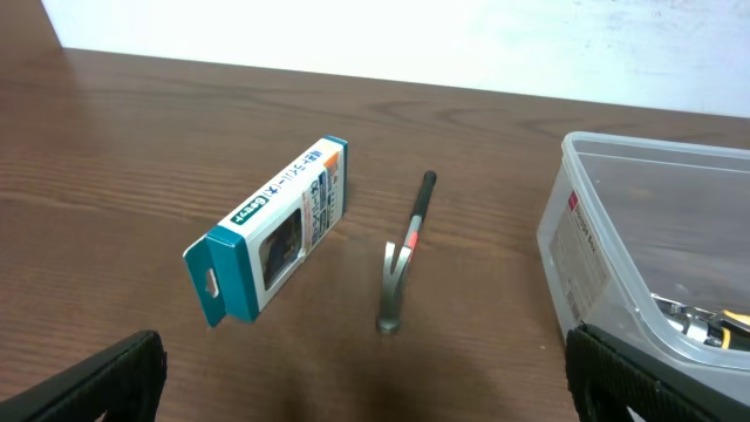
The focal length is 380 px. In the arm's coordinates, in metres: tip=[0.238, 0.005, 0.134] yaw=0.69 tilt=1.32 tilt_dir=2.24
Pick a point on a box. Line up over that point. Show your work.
Box: at (243, 259)
Spot straight below the gripper: below the image
Error right in the image: about -0.072 m
Error up in the image: about 0.102 m
Image right, in the arm's axes = (cos(yaw), sin(yaw)) = (cos(0.69), sin(0.69)) = (0.771, 0.637)
Image up, in the arm's axes = (-sin(yaw), cos(yaw)) = (-0.637, 0.771)
Move = error right * image right + error up * image up = -0.072 * (0.771, 0.637) + 0.102 * (-0.637, 0.771) = (-0.120, 0.033) m
Goal = tip + move = (0.238, 0.005) + (-0.120, 0.033) = (0.118, 0.038) m
Length of the move = sqrt((-0.120)^2 + 0.033^2) = 0.124 m
Already lined up (within 0.02 m)? 0.124 >= 0.02, so no
